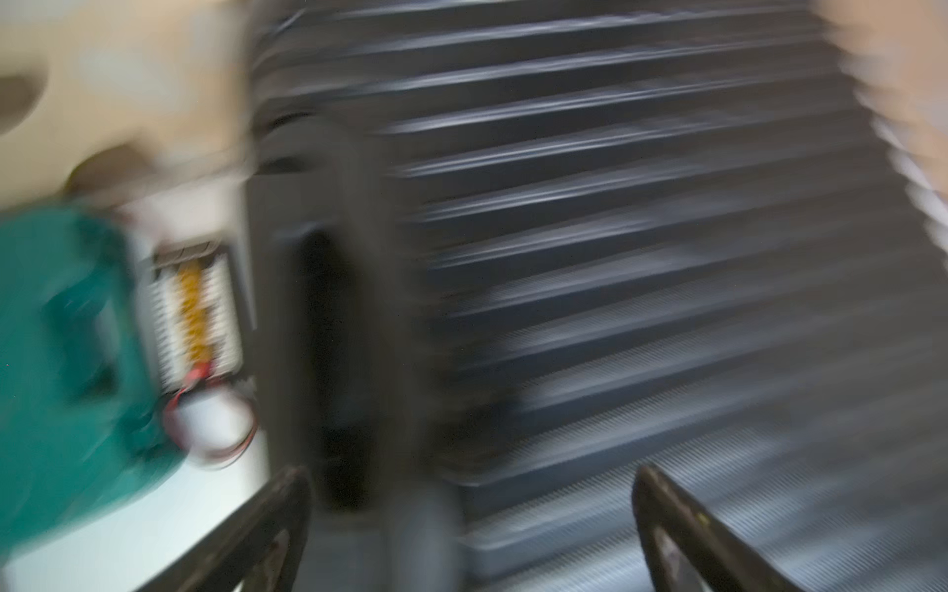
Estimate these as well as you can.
In the left-right direction, how far is the teal tool case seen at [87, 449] from the fingers in cm? Number only. Positive means right.
-28.4

I need the approach-axis distance from the fingertips to the teal tool case. In cm, please. Number only.
10.7

